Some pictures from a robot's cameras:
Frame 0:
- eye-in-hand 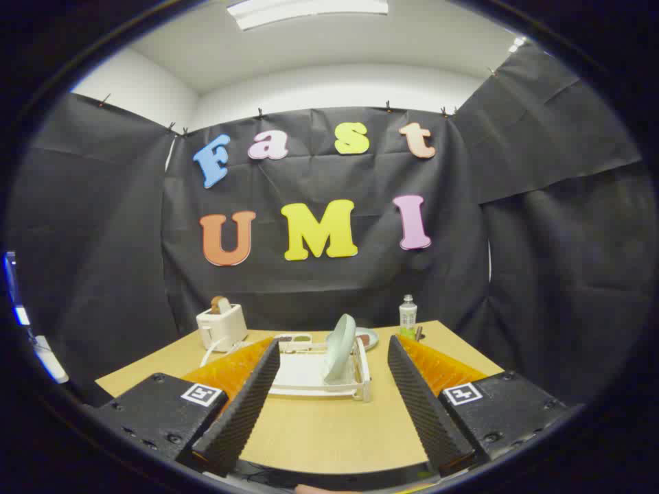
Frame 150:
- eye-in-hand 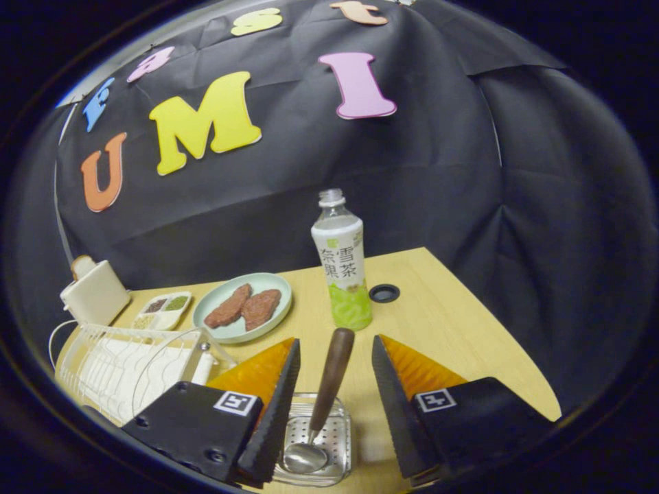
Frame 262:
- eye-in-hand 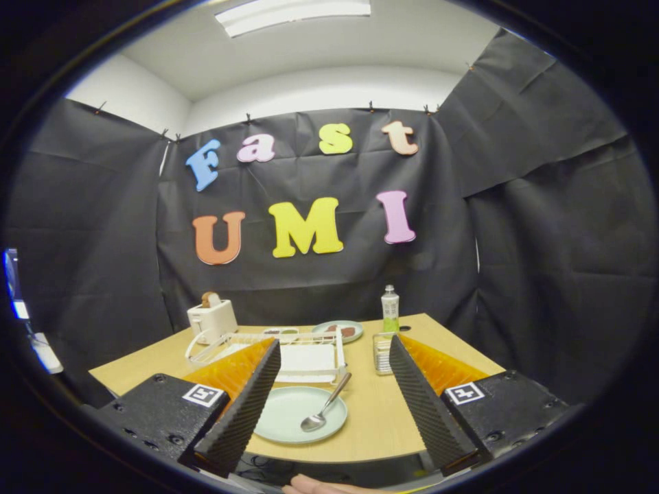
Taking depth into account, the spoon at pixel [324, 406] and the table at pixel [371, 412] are 0.09m apart.
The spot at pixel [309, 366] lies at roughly 0.51m from the camera.
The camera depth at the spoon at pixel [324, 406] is 0.32m.
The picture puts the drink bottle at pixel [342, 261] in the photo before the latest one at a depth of 0.24m.
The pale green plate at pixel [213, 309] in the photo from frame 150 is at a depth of 0.36m.
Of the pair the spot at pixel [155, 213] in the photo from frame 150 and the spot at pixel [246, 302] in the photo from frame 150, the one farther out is the spot at pixel [155, 213] in the photo from frame 150.
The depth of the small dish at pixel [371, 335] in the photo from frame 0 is 0.75m.
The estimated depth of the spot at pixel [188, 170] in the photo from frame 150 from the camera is 0.48m.
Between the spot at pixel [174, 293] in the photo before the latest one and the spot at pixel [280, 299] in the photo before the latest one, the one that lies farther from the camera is the spot at pixel [174, 293] in the photo before the latest one.
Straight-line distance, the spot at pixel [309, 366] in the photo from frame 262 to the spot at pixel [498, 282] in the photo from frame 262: 0.91m.
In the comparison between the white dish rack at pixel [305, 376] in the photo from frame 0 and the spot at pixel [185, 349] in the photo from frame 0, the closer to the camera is the white dish rack at pixel [305, 376] in the photo from frame 0.
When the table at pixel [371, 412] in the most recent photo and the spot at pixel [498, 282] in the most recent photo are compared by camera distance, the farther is the spot at pixel [498, 282] in the most recent photo.
